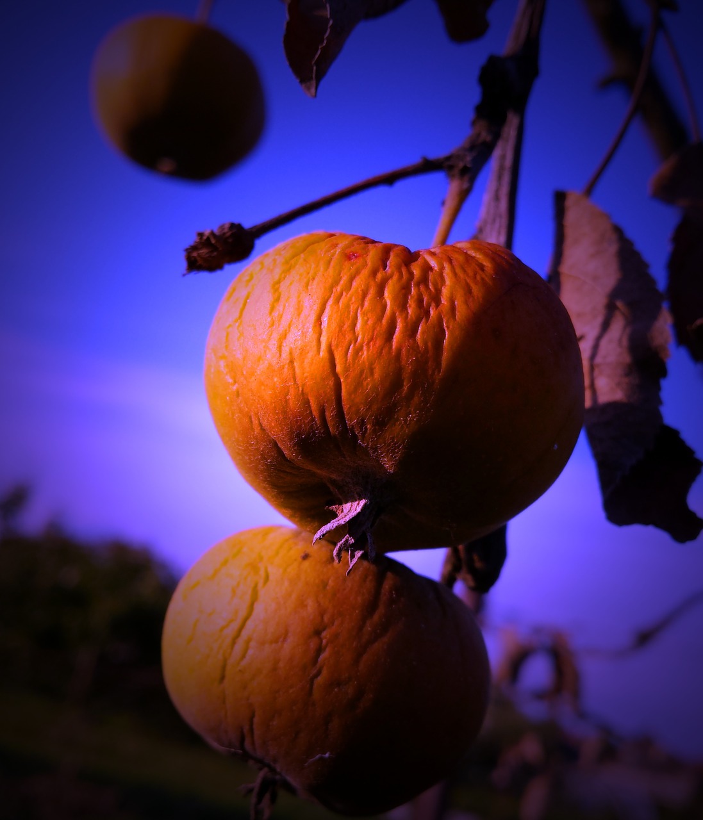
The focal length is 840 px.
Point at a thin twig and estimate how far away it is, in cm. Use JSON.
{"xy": [245, 239], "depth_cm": 12.6}
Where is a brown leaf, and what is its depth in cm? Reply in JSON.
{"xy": [621, 369], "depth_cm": 14.1}
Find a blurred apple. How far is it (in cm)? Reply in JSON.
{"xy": [176, 96], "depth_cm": 25.4}
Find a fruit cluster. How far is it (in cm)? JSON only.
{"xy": [368, 479], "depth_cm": 11.0}
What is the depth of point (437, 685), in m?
0.121
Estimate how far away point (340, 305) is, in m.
0.104
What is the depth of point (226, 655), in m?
0.124
